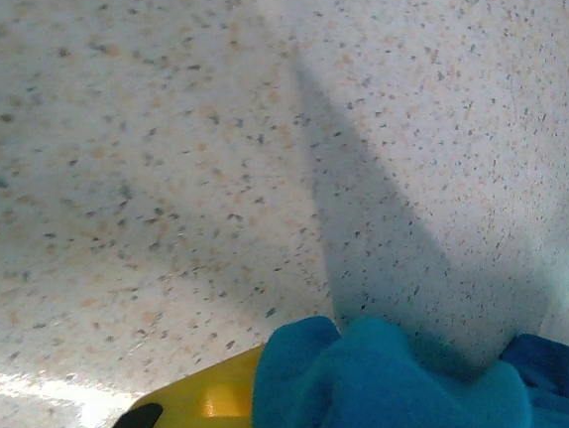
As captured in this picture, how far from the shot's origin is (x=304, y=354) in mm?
82

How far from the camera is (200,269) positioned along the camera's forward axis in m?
0.121

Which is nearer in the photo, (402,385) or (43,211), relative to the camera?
(402,385)

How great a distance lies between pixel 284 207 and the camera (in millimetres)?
135

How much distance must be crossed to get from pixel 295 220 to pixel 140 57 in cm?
7.3

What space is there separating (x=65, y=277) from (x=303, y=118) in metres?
0.086

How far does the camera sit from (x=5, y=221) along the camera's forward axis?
3.44 inches

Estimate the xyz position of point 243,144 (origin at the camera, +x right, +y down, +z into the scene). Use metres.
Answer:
(-0.013, -0.021, 0.120)

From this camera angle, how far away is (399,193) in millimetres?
173

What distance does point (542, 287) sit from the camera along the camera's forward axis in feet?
1.052

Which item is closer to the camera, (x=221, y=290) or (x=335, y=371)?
(x=335, y=371)

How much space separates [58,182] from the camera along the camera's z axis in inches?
3.62

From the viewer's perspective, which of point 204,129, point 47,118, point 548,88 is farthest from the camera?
point 548,88

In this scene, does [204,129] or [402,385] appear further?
[204,129]

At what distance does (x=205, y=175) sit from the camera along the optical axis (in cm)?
11.5

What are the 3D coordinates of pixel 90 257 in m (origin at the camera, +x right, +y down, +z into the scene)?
(-0.051, 0.012, 0.101)

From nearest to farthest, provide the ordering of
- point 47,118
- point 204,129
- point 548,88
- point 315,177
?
1. point 47,118
2. point 204,129
3. point 315,177
4. point 548,88

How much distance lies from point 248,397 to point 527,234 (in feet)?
0.893

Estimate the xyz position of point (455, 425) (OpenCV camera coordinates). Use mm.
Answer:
(26, 32, 58)

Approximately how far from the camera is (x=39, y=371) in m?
0.099

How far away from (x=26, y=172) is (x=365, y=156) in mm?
114

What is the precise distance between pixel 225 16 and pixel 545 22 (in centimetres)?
19.7
